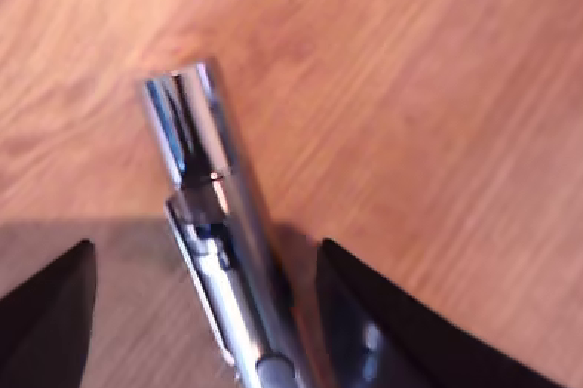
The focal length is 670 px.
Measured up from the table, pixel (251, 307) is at 15 millimeters.
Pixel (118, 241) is 0 millimeters above the table.
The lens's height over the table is 140 millimeters.
